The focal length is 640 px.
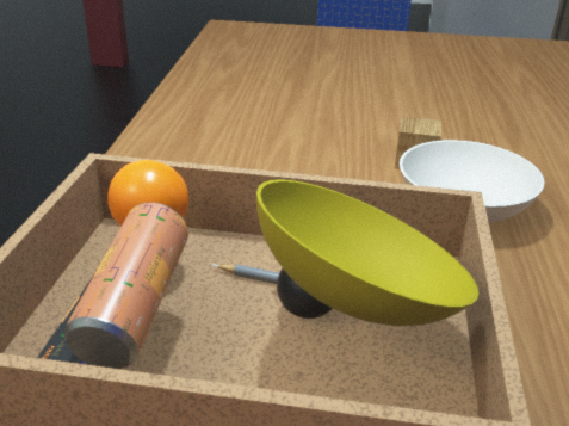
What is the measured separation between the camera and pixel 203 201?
2.194ft

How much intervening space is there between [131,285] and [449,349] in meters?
0.268

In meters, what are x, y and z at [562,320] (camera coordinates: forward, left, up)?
(0.579, -0.252, -0.097)

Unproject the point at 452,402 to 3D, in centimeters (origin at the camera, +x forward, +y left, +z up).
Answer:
(48.8, -12.9, -14.5)

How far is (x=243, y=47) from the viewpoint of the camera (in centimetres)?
124.6

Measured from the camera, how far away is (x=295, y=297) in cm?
53.7

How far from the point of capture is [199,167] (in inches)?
25.68

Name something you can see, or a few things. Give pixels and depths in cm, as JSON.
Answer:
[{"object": "bowl", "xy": [475, 173], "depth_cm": 78.6}, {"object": "can", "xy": [128, 288], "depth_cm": 45.2}]

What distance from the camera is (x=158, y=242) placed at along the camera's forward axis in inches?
19.42

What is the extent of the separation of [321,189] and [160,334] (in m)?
0.187

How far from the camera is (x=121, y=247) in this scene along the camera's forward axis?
48.3 cm

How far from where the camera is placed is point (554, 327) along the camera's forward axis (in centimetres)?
57.0

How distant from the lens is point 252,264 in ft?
2.083
